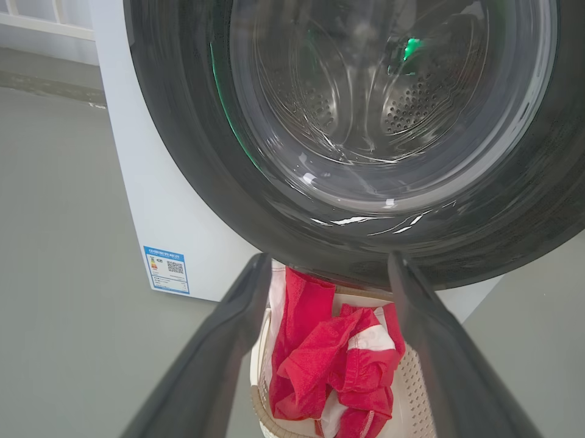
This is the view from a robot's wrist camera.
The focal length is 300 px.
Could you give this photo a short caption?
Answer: Gripper over laundry by a washing machine
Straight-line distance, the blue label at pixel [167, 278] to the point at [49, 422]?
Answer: 23.8 cm
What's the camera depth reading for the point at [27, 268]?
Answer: 54.9 cm
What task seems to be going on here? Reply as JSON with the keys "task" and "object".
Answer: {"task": "doing laundry", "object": "red and white clothes"}
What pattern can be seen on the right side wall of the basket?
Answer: Small round holes
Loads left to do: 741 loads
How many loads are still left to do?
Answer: There are 741 loads left to do.
